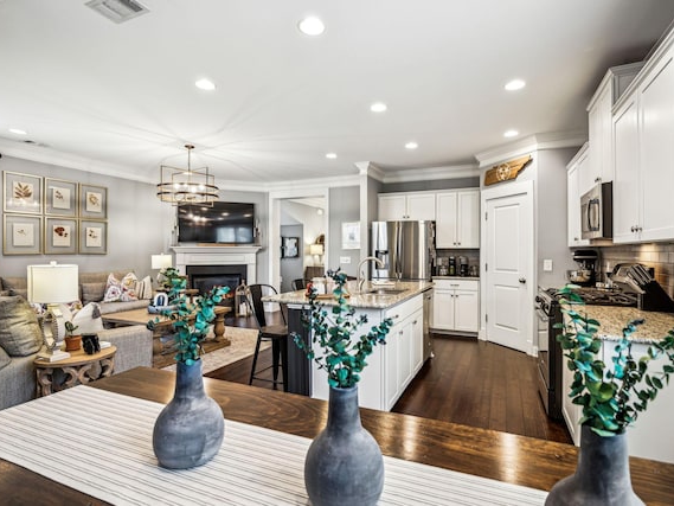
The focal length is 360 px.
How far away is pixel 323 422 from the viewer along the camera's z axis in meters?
1.03

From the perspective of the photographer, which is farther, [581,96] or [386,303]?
[581,96]

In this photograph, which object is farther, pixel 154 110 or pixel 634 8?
pixel 154 110

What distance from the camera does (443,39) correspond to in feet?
7.71

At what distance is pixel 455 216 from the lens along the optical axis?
5.63 metres

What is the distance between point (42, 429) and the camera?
99 centimetres

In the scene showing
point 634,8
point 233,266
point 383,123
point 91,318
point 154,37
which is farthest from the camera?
point 233,266

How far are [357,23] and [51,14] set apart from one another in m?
1.81

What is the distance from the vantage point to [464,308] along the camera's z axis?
5.34m

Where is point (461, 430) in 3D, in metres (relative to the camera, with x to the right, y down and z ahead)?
(0.34, 0.48, 0.98)

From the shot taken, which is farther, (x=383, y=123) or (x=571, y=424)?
(x=383, y=123)

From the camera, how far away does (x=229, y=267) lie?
23.7ft

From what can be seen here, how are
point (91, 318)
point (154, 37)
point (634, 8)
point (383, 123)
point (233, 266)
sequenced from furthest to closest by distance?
point (233, 266)
point (383, 123)
point (91, 318)
point (154, 37)
point (634, 8)

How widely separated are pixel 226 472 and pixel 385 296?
7.60 feet

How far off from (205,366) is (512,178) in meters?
4.33

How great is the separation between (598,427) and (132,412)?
3.83 ft

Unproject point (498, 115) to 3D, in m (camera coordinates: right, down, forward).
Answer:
(1.65, -1.40, 3.65)

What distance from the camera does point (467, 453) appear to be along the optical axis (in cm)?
87

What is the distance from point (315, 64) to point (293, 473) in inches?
105

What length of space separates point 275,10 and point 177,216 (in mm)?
5353

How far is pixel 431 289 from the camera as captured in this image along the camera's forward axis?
4.18 meters

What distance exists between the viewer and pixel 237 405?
1.14m

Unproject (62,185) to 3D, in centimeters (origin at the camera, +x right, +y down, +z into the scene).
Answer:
(-399, -98, 538)
